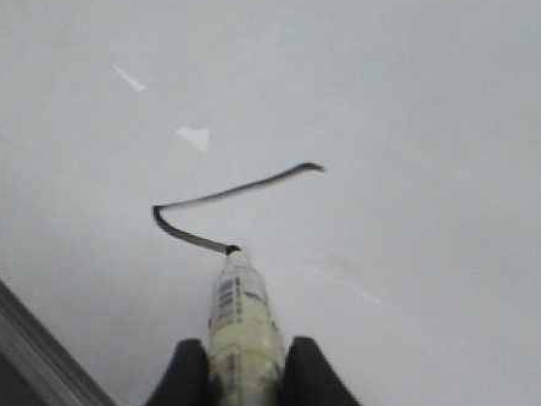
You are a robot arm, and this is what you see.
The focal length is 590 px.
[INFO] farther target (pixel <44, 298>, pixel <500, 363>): pixel <44, 298>
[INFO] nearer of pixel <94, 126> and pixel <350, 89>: pixel <350, 89>
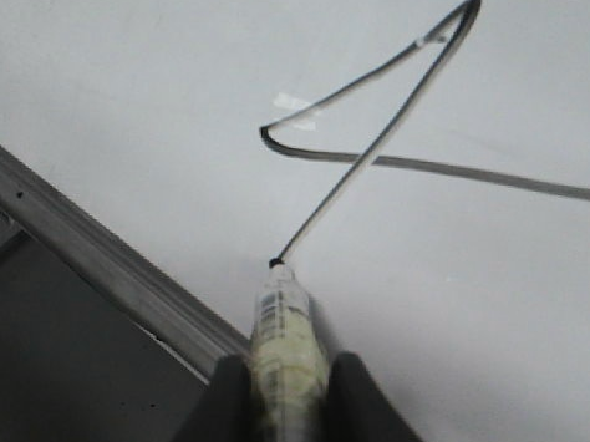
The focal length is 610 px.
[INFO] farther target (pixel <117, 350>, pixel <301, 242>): pixel <117, 350>
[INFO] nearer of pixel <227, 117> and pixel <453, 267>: pixel <453, 267>
